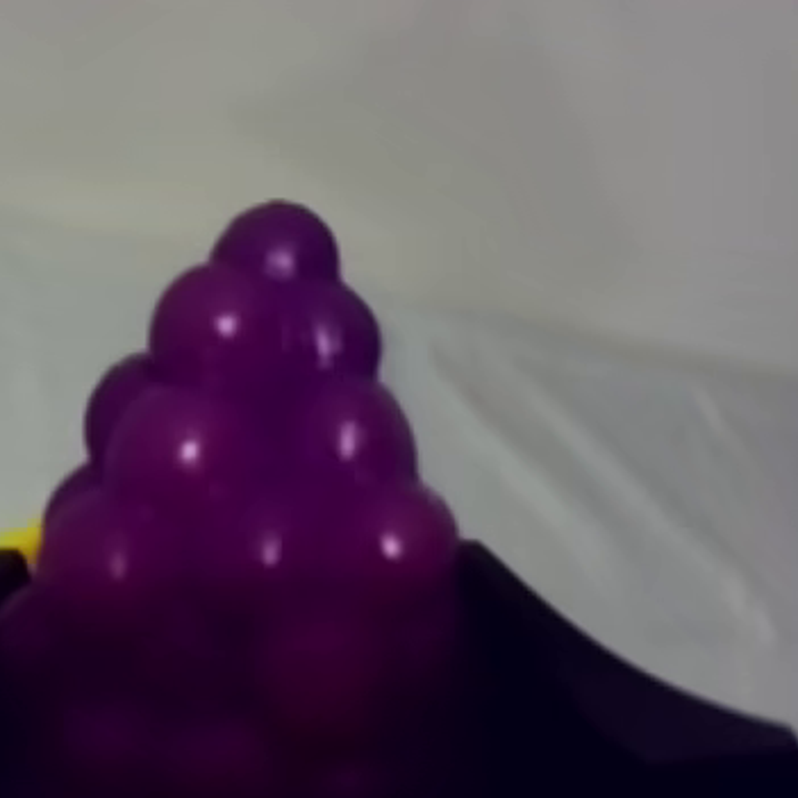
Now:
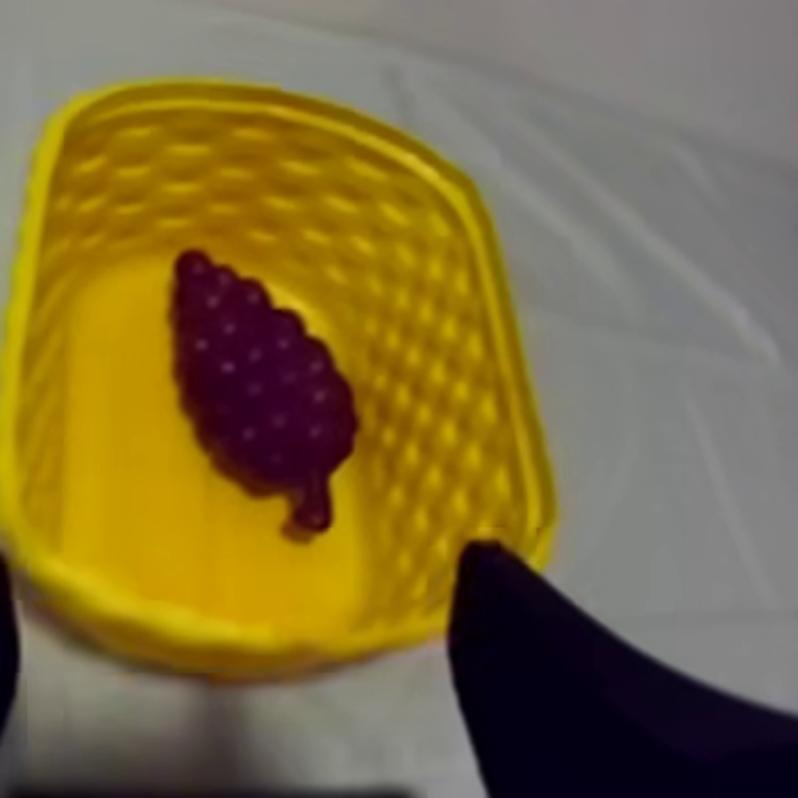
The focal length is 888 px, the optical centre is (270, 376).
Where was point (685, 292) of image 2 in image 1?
[679, 572]
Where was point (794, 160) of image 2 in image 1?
out of view
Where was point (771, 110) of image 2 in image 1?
[795, 331]
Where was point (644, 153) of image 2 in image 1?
[652, 395]
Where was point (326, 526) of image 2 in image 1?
out of view
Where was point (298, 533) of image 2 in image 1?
out of view
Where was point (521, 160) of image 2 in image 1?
[516, 431]
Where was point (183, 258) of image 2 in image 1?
hidden
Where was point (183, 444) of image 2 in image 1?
out of view
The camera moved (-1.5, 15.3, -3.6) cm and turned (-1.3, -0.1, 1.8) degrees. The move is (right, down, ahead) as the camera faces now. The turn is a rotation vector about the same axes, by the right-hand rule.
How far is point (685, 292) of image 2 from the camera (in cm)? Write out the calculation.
In image 1: (679, 572)
Lens distortion: too large to triangulate
Depth ≈ 52.0 cm
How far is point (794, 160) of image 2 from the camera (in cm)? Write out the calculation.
In image 1: out of view, so can't triangulate
Depth ≈ 64.0 cm
